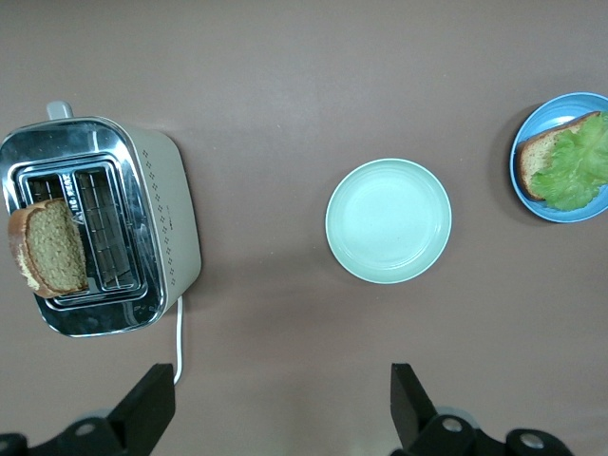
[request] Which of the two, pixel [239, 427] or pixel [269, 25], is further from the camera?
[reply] pixel [239, 427]
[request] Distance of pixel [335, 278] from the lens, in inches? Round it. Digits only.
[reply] 24
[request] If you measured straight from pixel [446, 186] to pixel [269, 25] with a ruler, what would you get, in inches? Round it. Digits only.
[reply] 15
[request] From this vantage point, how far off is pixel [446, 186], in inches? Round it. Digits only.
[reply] 23
